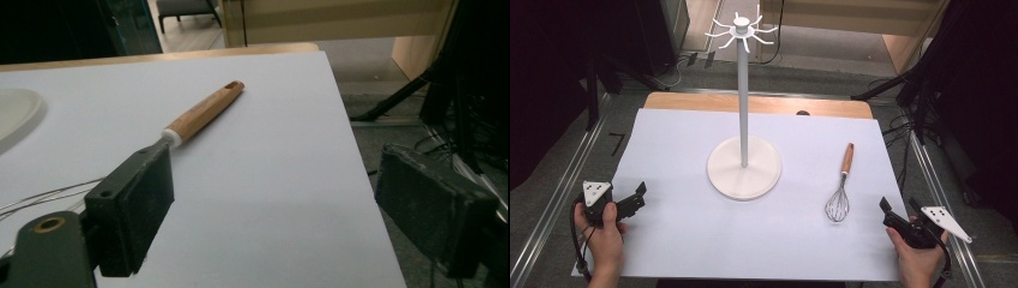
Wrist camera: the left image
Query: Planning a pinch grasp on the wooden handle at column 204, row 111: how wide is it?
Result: The real-world width of the wooden handle at column 204, row 111 is close to 21mm.
